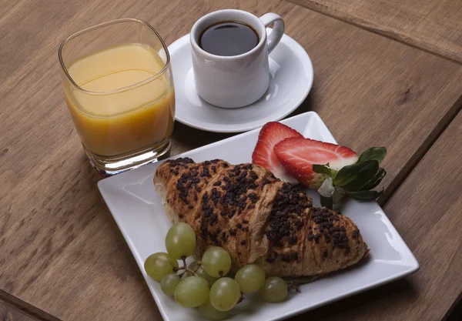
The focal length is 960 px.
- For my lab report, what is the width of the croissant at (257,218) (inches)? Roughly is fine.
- 3 in
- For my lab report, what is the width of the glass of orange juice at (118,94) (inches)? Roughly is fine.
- 3 in
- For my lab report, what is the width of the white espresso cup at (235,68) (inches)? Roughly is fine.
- 3 in
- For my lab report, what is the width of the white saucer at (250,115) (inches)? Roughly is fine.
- 4 in
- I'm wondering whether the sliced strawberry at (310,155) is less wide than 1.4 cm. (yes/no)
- no
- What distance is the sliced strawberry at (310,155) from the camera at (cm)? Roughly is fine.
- 68 cm
